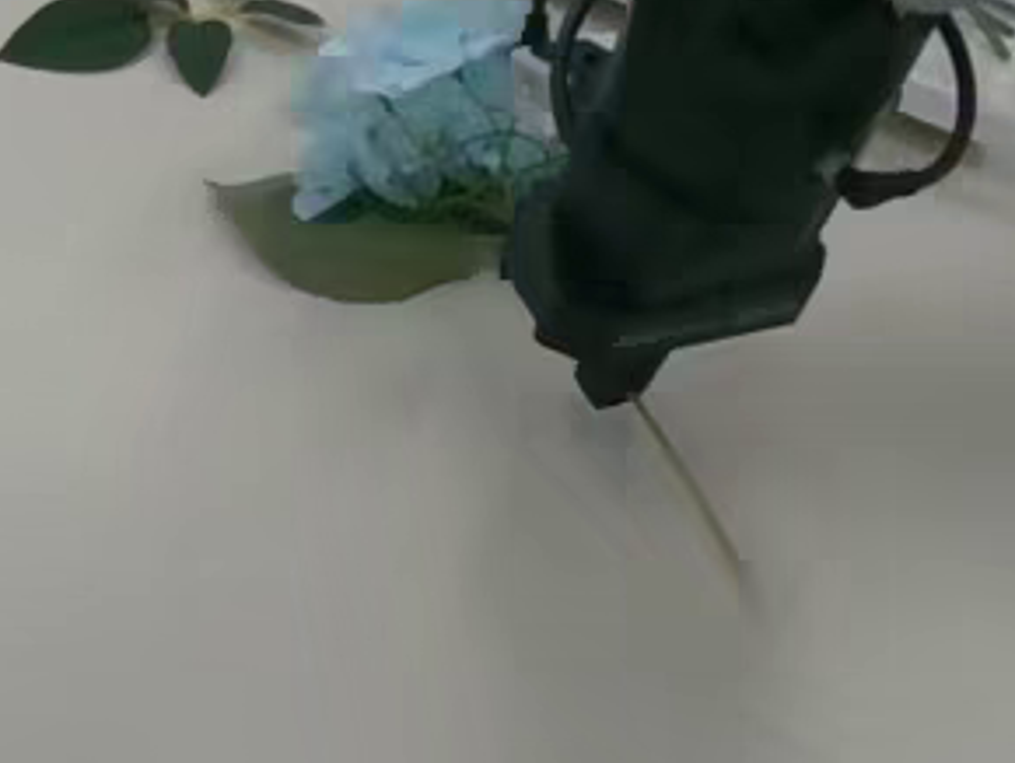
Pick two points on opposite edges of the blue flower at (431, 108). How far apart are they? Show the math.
Real size ≈ 9.2 cm
Edges: (299, 113), (516, 105)
Size in the image = √((516 − 299)² + (113 − 105)²) = 217 px
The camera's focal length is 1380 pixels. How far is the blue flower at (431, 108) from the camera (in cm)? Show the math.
Distance from the camera = focal length × real size / size in the image = 1380 × 9.2 / 217 = 58.5 cm
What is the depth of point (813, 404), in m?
0.592
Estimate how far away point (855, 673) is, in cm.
49.9
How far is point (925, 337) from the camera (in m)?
0.639
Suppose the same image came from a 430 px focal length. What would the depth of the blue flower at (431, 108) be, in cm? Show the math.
Distance from the camera = focal length × real size / size in the image = 430 × 9.2 / 217 = 18.2 cm
